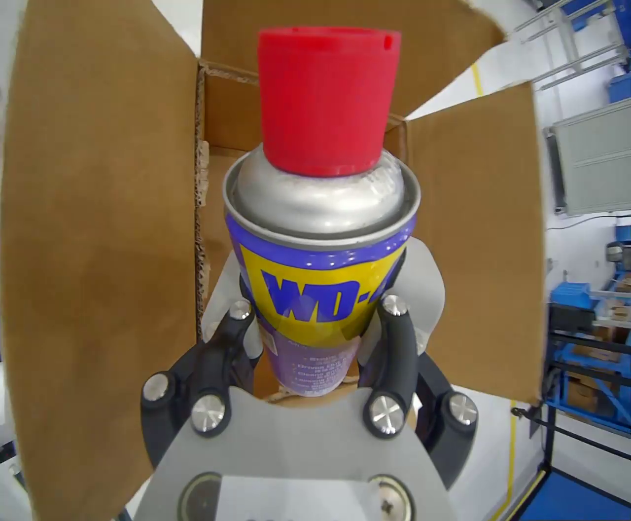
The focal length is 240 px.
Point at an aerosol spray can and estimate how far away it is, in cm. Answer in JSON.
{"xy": [321, 206], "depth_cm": 6.2}
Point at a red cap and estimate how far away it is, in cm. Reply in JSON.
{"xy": [327, 82], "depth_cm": 4.9}
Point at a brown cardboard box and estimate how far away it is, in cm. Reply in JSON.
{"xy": [115, 116], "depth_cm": 12.1}
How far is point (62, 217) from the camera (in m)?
0.096
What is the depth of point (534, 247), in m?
0.195
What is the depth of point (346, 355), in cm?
11.1
